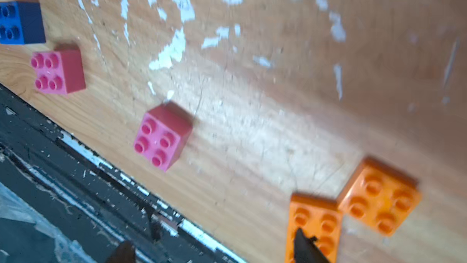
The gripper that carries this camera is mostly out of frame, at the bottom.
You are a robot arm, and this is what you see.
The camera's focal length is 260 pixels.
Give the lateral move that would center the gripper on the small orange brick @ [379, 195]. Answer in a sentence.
It's 9.2 cm to the right.

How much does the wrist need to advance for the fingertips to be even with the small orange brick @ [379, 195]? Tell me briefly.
Looks like 4.9 cm.

